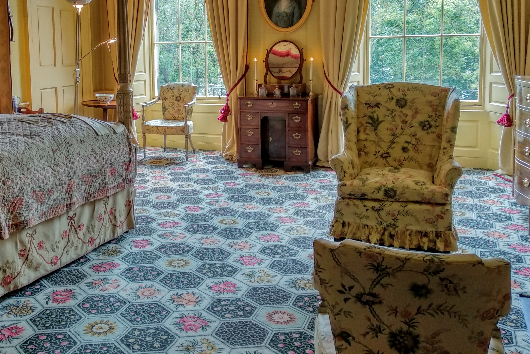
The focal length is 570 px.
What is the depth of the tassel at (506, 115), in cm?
569.3
